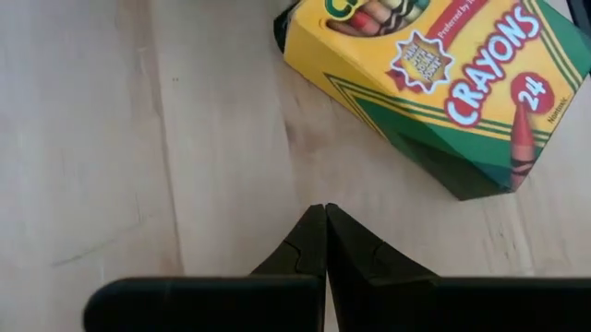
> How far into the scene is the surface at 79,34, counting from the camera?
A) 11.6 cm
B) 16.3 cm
A)
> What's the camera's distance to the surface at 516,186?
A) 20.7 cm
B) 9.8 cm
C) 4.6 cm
B)
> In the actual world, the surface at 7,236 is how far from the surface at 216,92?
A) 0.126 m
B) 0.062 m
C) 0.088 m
C)
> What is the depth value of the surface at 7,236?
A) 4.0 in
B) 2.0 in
A)
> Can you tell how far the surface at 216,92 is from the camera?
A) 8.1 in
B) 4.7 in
B)
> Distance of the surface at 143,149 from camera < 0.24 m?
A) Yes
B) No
A)
